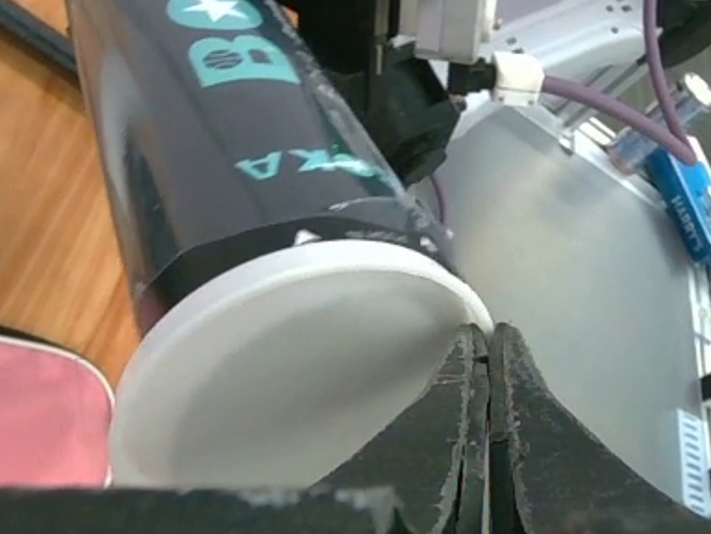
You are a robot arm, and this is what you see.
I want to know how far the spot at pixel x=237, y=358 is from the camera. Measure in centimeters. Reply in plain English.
The spot at pixel x=237, y=358 appears at a camera distance of 13.6 cm.
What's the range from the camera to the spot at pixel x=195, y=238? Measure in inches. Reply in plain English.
From where the picture was taken, the spot at pixel x=195, y=238 is about 5.9 in away.
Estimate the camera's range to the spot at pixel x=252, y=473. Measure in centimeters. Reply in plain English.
In this image, the depth of the spot at pixel x=252, y=473 is roughly 15.1 cm.
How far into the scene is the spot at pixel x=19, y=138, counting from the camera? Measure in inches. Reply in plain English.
In this image, the depth of the spot at pixel x=19, y=138 is roughly 21.8 in.
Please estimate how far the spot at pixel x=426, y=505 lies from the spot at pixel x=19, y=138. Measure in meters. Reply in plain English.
The vector from the spot at pixel x=426, y=505 to the spot at pixel x=19, y=138 has a length of 0.539 m.
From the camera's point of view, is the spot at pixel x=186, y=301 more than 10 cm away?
Yes
